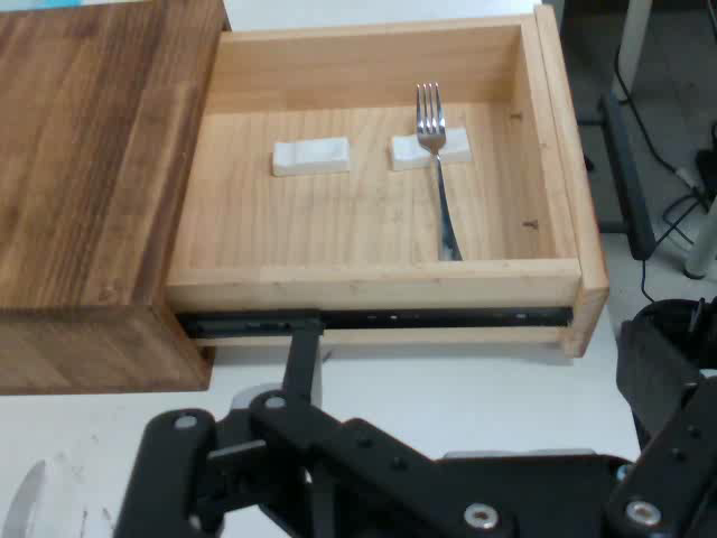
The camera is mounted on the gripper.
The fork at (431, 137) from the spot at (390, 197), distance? 2.8 inches
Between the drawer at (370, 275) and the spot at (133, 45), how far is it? 12.9 inches
